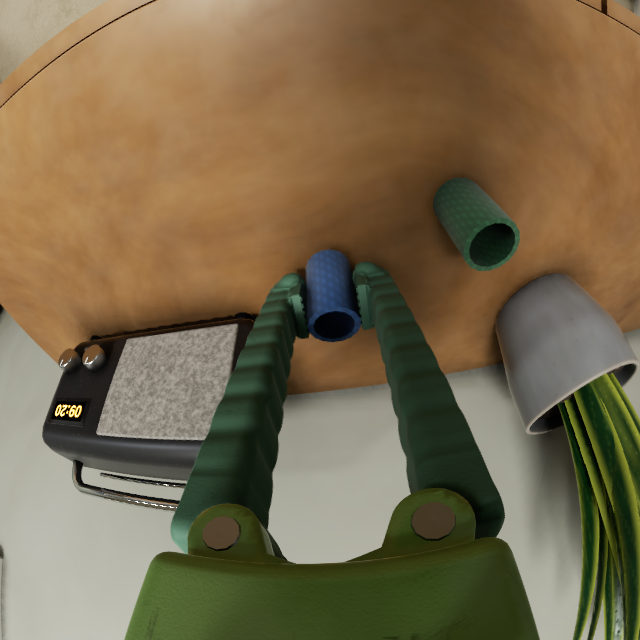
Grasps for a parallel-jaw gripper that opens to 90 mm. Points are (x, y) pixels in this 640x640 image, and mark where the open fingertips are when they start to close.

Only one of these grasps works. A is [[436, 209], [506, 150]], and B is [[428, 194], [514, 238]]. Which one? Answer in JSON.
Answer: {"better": "B", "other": "slips"}

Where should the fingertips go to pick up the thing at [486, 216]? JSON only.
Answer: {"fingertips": [[441, 248], [506, 194]]}

